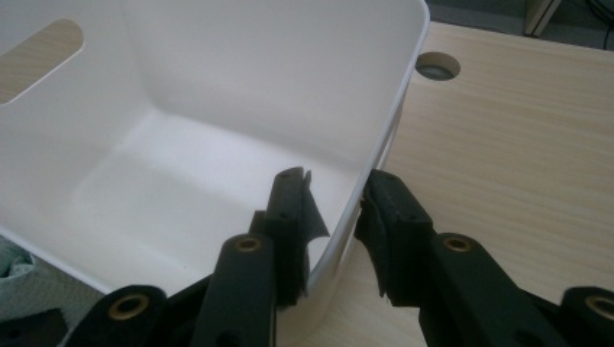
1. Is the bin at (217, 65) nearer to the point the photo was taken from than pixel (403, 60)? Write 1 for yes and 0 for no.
0
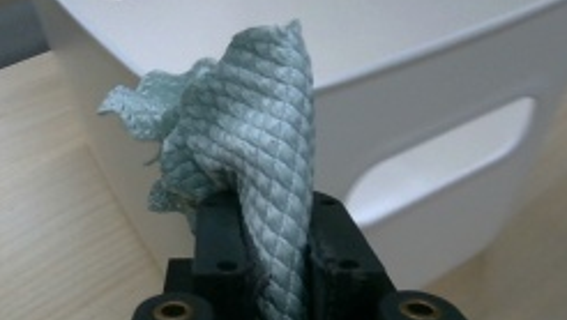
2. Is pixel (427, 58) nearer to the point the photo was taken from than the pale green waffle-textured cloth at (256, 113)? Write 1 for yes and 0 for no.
0
